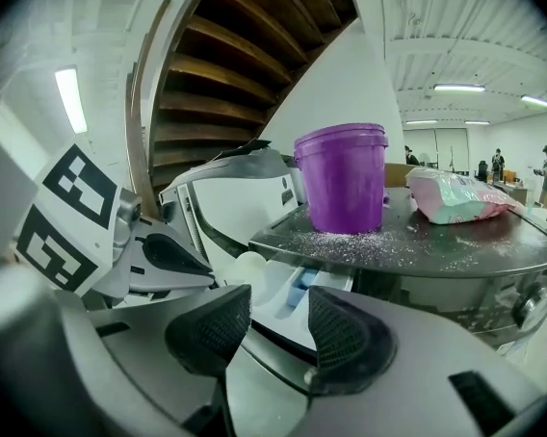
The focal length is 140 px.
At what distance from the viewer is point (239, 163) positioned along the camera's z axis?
506 mm

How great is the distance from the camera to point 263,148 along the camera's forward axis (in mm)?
637

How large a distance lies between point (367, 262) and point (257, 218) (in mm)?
415

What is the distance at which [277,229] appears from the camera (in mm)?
307

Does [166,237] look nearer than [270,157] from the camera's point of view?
Yes

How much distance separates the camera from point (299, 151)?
0.230m

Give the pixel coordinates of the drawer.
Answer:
[291,280]

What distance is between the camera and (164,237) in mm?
147

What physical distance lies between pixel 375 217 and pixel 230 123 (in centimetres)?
168.0

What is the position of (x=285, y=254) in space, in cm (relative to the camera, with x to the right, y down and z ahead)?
(1.9, 5.7, 22.4)

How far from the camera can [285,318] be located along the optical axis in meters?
0.175

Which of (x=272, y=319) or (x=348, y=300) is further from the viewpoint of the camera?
(x=272, y=319)

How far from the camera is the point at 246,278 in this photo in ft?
0.659

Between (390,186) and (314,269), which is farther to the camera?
(390,186)

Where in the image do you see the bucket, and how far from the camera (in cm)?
(341, 176), 19.5 cm

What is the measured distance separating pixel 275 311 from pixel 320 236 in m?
0.136

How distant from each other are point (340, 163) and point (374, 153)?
54 millimetres

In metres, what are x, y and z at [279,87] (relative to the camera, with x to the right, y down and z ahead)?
(0.063, -1.445, 1.269)

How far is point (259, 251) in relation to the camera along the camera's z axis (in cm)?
28.3
